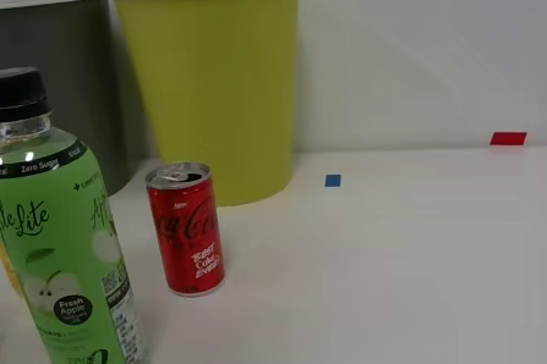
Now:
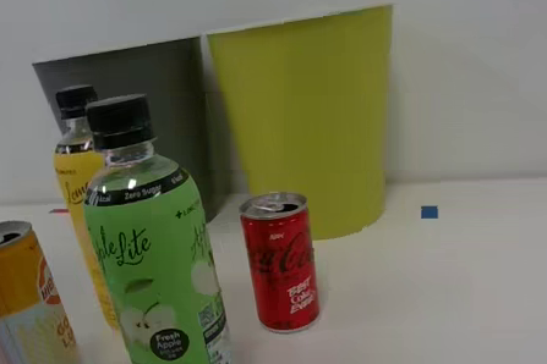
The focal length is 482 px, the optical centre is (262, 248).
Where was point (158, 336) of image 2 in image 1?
[61, 302]
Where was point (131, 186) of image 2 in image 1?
[28, 159]
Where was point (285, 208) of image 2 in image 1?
[189, 178]
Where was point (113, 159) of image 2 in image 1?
[8, 132]
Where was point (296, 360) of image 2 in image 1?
[201, 321]
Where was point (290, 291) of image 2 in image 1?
[195, 257]
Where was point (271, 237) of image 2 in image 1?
[175, 206]
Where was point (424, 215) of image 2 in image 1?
[328, 183]
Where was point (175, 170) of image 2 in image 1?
[72, 143]
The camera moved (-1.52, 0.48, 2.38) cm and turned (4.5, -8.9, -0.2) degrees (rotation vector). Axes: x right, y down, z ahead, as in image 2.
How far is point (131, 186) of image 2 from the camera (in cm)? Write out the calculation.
In image 1: (28, 159)
Lens distortion: small
Corrected for the turn = (28, 159) rotated by (-4.5, 8.9, 0.2) degrees = (117, 201)
Disparity in y = 201 − 186 = 15 px
Pixels from centre = 201 − 248 = -47 px
Depth = (focal length × move down − pixels from centre × move ahead) / disparity = (482 × 0.48 − (-47) × 2.38) / 15 = (231.36 − (-111.86)) / 15 = 343.22 / 15 = 22.9 cm
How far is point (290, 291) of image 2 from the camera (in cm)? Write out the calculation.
In image 1: (195, 257)
Lens distortion: small
Corrected for the turn = (195, 257) rotated by (-4.5, 8.9, 0.2) degrees = (270, 295)
Disparity in x = 270 − 290 = -20 px
Pixels from centre = 270 − 262 = 8 px
Depth = (focal length × move right − pixels from centre × move ahead) / disparity = (482 × (-1.52) − 8 × 2.38) / (-20) = (-732.64 − 19.04) / (-20) = -751.68 / (-20) = 37.6 cm
